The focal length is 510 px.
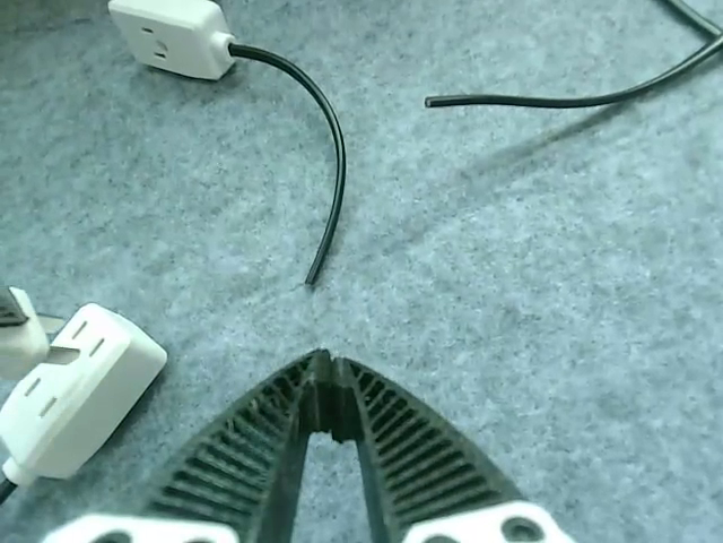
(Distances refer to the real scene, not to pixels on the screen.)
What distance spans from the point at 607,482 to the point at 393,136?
142 mm

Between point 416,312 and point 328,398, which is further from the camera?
point 416,312

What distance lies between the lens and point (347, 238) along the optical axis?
0.190 meters

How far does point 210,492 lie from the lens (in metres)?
0.084

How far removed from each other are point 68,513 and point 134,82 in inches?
7.57

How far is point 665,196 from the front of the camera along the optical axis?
17.3 cm

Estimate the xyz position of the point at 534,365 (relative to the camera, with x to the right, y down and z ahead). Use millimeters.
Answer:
(48, 29, 157)

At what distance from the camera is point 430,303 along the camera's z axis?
6.78 inches

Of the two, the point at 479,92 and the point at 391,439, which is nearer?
the point at 391,439

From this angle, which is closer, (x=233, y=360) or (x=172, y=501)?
(x=172, y=501)

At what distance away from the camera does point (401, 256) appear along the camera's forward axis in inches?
7.17

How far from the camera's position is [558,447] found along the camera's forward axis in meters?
0.146

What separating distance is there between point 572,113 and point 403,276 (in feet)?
0.299

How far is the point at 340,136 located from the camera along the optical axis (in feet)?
0.658

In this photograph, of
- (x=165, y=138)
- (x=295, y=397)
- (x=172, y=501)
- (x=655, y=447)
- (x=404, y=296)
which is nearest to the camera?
(x=172, y=501)

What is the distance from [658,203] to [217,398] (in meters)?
0.162

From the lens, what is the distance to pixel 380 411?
109 mm

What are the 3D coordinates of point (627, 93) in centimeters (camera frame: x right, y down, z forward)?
(9.2, -6.6, 18.9)

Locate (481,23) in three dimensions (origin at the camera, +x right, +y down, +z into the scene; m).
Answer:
(0.046, -0.109, 0.225)

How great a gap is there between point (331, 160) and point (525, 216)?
0.264ft

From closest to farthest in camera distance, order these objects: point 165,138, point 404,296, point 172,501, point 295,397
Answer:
point 172,501
point 295,397
point 404,296
point 165,138

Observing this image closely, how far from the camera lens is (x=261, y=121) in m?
0.224

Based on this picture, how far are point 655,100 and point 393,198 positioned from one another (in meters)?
0.104
